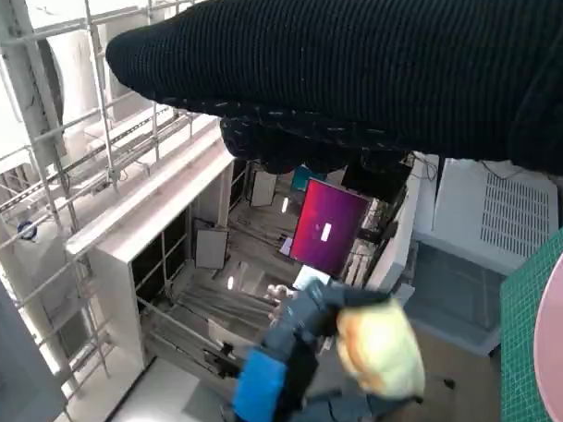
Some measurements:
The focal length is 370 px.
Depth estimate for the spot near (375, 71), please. From the lens, the spot near (375, 71) is about 79 mm away.
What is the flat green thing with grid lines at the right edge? A green mat
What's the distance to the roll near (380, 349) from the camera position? The roll near (380, 349) sits 209 mm from the camera.
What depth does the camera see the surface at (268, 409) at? The depth at the surface at (268, 409) is 228 mm.
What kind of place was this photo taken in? It was taken indoors, in what looks like a cluttered lab or workroom.
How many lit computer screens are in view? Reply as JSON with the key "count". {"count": 1}
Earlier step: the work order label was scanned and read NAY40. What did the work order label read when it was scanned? The work order label read NAY40.
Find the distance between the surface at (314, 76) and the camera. In this image, the depth of the surface at (314, 76) is roughly 83 mm.
